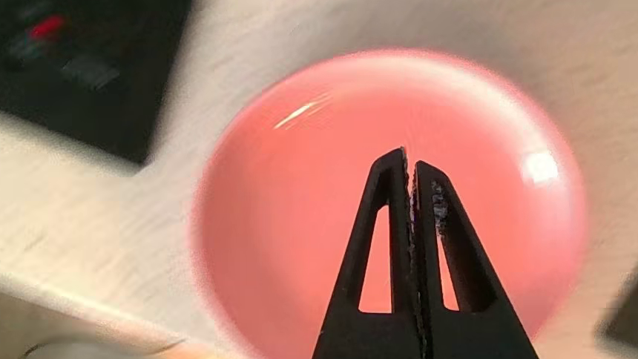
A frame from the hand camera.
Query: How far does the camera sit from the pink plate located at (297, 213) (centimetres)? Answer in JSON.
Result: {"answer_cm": 26.7}
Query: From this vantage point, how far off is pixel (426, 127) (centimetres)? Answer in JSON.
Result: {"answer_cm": 25.5}
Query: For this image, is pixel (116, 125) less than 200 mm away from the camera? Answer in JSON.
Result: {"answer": false}
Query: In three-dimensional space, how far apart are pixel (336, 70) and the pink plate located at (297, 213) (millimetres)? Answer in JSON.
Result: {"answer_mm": 80}
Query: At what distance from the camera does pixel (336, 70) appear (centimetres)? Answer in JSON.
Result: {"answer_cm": 23.6}
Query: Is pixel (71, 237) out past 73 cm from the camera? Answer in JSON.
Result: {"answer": false}
